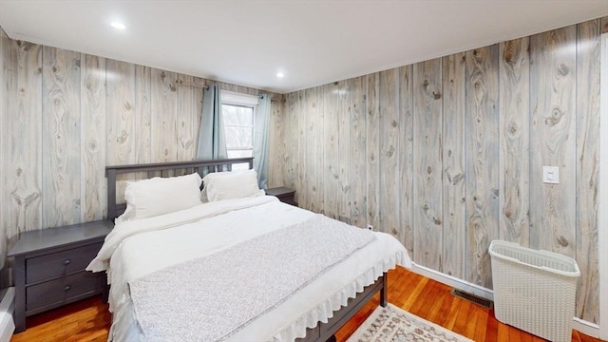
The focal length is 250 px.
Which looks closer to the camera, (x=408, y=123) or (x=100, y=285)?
(x=100, y=285)

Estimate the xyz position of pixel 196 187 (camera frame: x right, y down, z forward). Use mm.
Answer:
(-1216, 187, 2840)

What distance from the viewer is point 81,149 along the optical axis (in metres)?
2.46

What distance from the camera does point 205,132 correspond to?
327 cm

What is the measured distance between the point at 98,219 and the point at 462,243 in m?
3.65

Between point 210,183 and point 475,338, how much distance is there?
287 cm

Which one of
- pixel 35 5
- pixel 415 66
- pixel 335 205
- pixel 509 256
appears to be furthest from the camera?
pixel 335 205

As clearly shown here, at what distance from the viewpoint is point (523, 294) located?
1.90m

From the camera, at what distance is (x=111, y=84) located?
2.60m

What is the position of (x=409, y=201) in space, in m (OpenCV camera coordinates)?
(1.18, 0.34, 2.80)

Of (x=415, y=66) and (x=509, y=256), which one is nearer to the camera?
(x=509, y=256)

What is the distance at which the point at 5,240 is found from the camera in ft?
6.79

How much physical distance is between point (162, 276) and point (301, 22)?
1.92 metres

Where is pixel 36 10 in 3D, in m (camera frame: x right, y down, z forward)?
(-1.83, -1.10, 1.73)

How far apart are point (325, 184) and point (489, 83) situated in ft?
7.29

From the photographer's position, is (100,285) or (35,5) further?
(100,285)

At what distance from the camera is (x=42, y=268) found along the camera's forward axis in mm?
1932

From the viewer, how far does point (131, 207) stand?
2.38 meters

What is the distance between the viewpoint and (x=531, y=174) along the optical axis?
2.06 meters

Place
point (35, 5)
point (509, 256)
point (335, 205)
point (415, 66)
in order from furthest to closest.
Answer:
point (335, 205)
point (415, 66)
point (509, 256)
point (35, 5)

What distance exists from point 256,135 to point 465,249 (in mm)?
3020

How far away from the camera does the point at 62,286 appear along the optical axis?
2.03 meters

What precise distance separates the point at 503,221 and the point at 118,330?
2.87 meters
